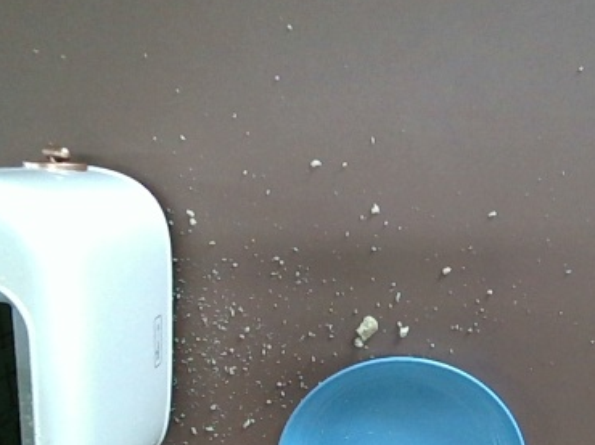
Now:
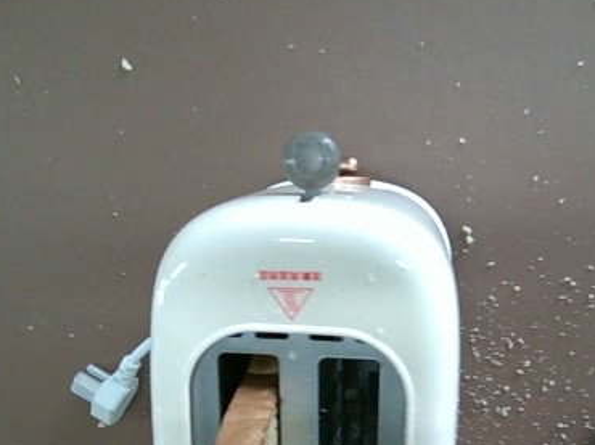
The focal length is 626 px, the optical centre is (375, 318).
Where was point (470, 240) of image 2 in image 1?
[193, 222]
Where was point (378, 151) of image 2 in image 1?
[113, 143]
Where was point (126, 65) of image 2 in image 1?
out of view
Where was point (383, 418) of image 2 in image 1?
[16, 349]
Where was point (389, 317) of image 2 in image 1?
[8, 268]
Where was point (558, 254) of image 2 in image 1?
[268, 237]
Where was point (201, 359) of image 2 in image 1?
out of view
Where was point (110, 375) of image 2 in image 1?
out of view
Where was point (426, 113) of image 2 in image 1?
[152, 113]
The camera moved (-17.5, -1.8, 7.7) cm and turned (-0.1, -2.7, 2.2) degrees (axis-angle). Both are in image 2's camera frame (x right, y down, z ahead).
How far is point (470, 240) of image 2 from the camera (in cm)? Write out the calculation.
Match in image 1: (193, 222)
Lens distortion: small
With the camera's turn undone = (193, 222) rotated by (0.1, 2.7, -2.2) degrees = (221, 229)
Disparity in x = 221 − 470 = -249 px
Pixels from centre = 221 − 375 = -154 px
Depth = (focal length × move right − pixels from centre × move ahead) ÷ disparity = (626 × (-17.5) − (-154) × 7.7) ÷ (-249) = (-10955 − (-1185.8)) ÷ (-249) = -9769.2 ÷ (-249) = 39.2 cm
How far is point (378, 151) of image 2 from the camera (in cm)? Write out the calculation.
Match in image 1: (113, 143)
Lens distortion: small
With the camera's turn undone = (113, 143) rotated by (0.1, 2.7, -2.2) degrees = (141, 155)
Disparity in x = 141 − 378 = -237 px
Pixels from centre = 141 − 375 = -234 px
Depth = (focal length × move right − pixels from centre × move ahead) ÷ disparity = (626 × (-17.5) − (-234) × 7.7) ÷ (-237) = (-10955 − (-1801.8)) ÷ (-237) = -9153.2 ÷ (-237) = 38.6 cm
